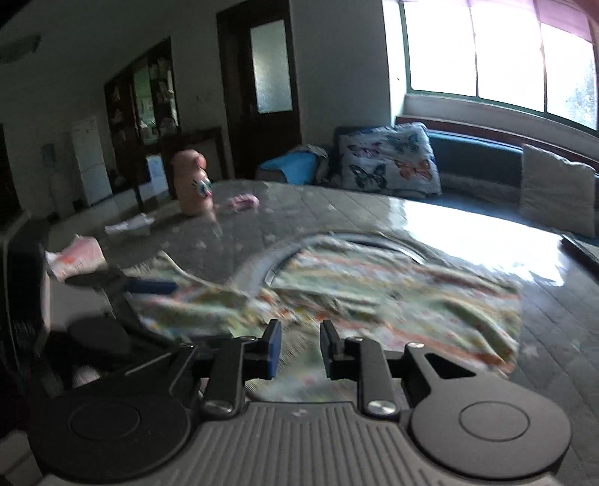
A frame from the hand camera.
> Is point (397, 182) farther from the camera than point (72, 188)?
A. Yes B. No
B. No
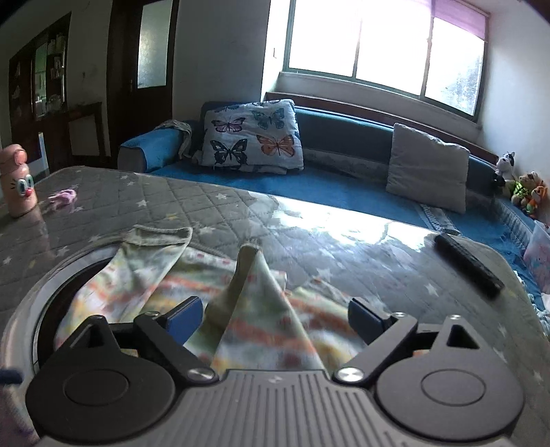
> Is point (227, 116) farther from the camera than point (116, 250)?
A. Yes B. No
A. Yes
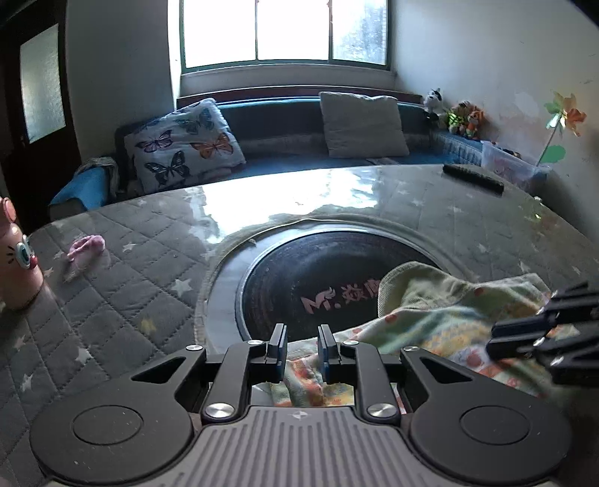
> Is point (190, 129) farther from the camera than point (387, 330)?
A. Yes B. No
A. Yes
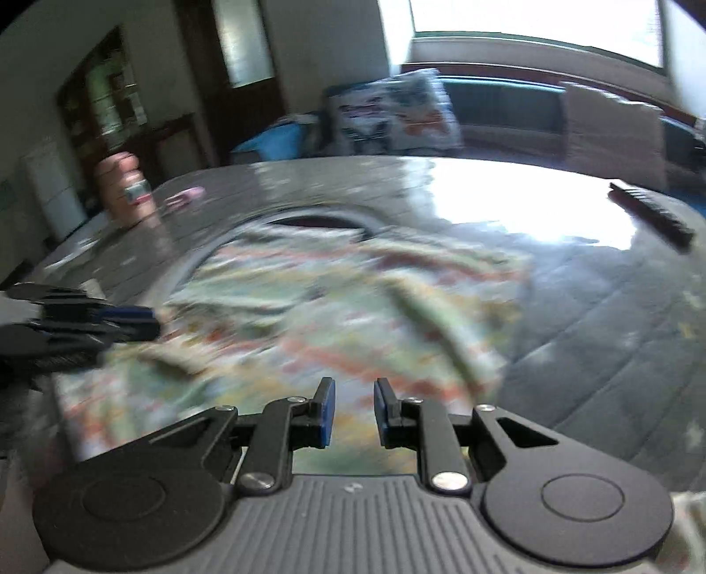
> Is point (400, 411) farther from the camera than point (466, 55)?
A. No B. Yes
A. No
